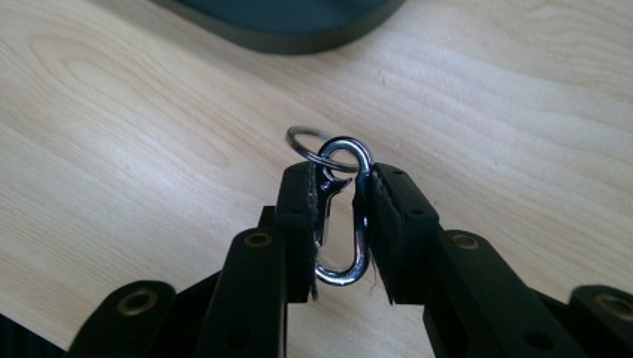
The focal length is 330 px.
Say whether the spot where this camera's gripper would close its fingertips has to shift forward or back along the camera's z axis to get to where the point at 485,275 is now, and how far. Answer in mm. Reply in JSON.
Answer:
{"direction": "back", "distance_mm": 50}

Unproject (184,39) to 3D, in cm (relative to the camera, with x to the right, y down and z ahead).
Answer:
(-7.0, -7.4, 17.1)

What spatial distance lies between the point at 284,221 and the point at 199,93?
0.12 meters

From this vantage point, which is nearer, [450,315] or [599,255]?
[450,315]

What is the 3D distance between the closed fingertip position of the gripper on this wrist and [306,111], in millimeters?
74

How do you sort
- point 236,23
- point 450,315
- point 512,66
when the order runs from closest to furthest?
point 450,315 < point 236,23 < point 512,66

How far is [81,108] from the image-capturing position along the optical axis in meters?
0.17

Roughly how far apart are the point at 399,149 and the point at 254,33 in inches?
3.59

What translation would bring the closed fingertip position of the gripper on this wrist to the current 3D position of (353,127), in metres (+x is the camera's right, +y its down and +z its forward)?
(0.011, -0.033, 0.059)

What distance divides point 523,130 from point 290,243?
153mm

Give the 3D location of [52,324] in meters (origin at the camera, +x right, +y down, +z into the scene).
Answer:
(-0.145, 0.080, 0.177)

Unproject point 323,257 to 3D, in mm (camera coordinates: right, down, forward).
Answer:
(4, 42, 173)

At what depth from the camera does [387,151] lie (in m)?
0.17

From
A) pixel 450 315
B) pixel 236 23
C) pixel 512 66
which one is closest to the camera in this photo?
pixel 450 315

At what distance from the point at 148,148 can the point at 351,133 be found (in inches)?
4.28

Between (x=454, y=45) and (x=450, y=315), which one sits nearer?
(x=450, y=315)

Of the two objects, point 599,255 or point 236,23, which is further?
point 599,255

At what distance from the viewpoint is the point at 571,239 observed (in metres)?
0.17

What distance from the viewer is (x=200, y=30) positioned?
0.559 ft

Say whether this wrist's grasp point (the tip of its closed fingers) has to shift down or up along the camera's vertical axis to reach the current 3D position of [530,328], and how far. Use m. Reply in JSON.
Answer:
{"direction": "down", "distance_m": 0.017}

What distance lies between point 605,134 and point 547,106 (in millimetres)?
34

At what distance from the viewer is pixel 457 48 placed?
0.17 metres

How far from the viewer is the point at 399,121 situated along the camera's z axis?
17.1 cm

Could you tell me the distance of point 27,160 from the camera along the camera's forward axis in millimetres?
174

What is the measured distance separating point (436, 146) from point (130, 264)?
0.18 metres

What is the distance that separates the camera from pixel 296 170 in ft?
0.35

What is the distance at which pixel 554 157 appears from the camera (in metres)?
0.17
